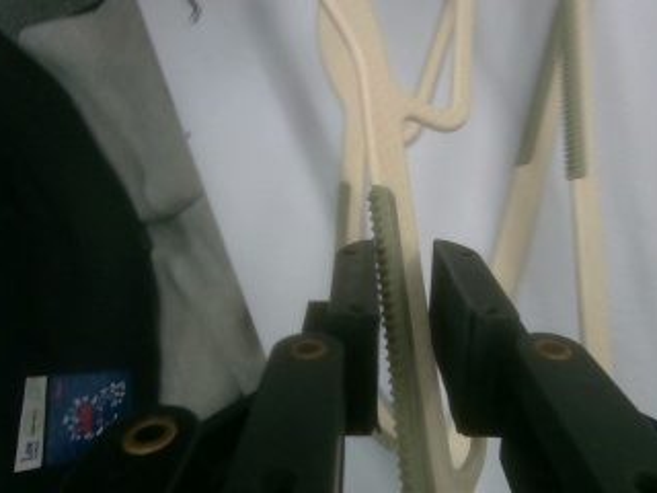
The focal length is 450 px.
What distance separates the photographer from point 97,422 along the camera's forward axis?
263 mm

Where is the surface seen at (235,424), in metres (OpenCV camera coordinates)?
(-0.013, 0.025, 0.064)

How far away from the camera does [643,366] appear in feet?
0.551

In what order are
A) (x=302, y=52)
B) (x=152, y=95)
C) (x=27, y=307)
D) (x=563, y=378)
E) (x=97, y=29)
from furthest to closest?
(x=97, y=29), (x=152, y=95), (x=27, y=307), (x=302, y=52), (x=563, y=378)

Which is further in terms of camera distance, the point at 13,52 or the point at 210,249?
the point at 13,52

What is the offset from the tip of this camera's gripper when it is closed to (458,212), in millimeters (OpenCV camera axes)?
(41, -22, 85)

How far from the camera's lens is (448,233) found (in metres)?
0.196

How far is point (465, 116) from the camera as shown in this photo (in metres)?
0.199

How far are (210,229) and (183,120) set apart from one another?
0.074 meters

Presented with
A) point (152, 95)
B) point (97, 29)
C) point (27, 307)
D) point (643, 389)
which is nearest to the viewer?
point (643, 389)

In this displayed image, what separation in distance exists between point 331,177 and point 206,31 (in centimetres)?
11.2

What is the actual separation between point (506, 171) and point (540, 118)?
0.028 m

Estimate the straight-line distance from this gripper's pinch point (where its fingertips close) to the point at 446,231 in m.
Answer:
0.094

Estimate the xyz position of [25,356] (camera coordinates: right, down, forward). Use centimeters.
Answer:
(-16.4, 6.0, 25.5)

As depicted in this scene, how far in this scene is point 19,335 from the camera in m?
0.257

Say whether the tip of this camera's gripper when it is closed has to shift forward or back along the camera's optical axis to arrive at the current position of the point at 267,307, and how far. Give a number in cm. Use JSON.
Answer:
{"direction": "forward", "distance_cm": 10.2}

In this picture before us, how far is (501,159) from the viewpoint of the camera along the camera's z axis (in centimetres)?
19.5

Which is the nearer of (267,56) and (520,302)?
(520,302)

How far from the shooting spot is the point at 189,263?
0.974 feet

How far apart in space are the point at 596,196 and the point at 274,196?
146 millimetres

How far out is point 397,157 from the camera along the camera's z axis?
0.313 ft

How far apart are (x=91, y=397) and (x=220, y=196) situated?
0.465 ft

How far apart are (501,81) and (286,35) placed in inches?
4.40

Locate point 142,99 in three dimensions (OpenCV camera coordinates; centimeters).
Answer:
(-12.1, -9.6, 30.1)

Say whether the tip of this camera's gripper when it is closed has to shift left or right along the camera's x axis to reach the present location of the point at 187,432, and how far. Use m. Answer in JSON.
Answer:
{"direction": "left", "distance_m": 0.035}

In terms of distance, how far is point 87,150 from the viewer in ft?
0.993

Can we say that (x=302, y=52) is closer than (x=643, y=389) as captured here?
No
